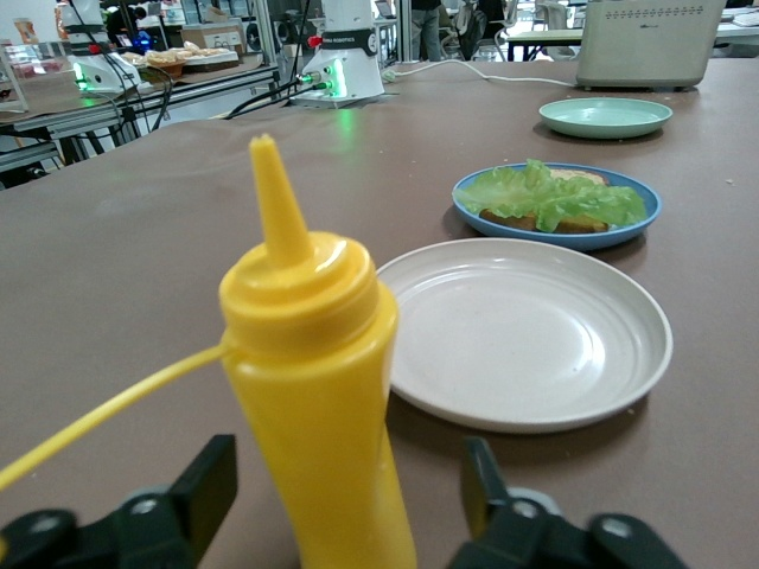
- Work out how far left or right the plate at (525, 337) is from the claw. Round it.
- Right 4 in.
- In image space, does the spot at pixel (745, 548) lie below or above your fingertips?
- Below.
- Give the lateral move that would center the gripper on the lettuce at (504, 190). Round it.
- Right 5 in.
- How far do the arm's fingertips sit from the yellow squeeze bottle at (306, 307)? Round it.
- 3 in.
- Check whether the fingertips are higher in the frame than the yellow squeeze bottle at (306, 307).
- Nope.
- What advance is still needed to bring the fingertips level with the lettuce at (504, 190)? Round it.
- 12 in.
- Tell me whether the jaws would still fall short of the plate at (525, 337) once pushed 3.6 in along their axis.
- Yep.
